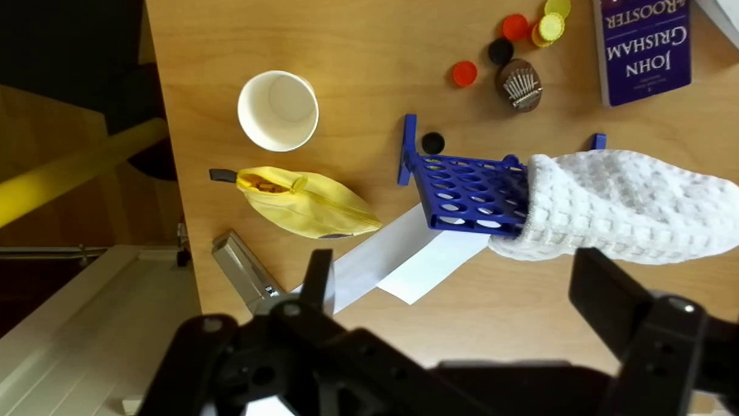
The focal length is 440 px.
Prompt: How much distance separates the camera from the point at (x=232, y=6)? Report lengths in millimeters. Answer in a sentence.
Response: The z-distance from the camera to the point at (x=232, y=6) is 554 millimeters.

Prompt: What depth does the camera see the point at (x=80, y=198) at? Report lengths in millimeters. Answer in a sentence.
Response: From the lens, the point at (x=80, y=198) is about 1474 millimeters away.

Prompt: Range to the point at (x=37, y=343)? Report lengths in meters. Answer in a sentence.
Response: The point at (x=37, y=343) appears at a camera distance of 1.016 meters.

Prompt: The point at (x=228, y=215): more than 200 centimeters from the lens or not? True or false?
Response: False

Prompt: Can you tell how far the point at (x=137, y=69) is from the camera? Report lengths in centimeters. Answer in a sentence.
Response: The distance between the lens and the point at (x=137, y=69) is 130.2 centimeters.

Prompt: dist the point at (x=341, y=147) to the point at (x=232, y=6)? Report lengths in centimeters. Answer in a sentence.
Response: The point at (x=341, y=147) and the point at (x=232, y=6) are 22.1 centimeters apart.

